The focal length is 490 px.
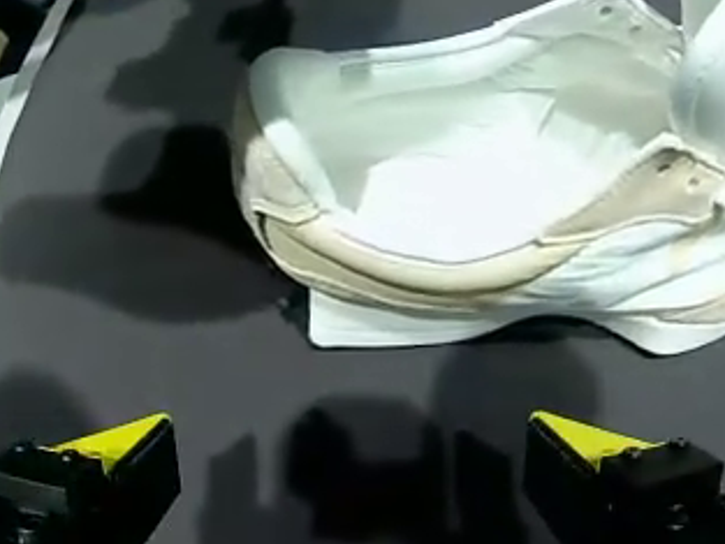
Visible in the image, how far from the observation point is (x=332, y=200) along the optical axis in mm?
129

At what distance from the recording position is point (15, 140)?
29.2 centimetres

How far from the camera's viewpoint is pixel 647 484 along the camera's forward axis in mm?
65

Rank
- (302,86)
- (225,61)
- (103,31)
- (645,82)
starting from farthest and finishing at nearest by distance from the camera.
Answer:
(103,31) → (225,61) → (645,82) → (302,86)

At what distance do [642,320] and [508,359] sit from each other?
0.196ft

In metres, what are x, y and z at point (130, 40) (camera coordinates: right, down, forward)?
(-0.171, -0.170, 0.305)

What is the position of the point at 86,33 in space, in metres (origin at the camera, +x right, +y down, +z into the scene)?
(-0.224, -0.192, 0.320)

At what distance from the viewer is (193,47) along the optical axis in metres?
0.290

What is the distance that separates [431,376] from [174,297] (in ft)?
0.422

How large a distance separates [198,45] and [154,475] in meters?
0.283

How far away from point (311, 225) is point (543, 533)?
15.8 centimetres

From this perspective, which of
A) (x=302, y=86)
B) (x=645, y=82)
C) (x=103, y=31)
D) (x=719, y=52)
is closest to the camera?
(x=719, y=52)

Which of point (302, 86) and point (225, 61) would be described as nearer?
point (302, 86)

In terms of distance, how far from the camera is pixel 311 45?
27.5 centimetres

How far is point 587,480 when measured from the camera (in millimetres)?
80

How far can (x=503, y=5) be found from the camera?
270 mm

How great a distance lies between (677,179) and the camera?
10.8 cm

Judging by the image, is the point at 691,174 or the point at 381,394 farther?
the point at 381,394

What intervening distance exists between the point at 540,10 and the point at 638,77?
5.6 cm

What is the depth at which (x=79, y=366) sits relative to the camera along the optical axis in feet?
0.737

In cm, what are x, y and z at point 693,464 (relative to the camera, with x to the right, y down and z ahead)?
(5.8, 3.5, 6.7)

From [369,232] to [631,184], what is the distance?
0.070 meters
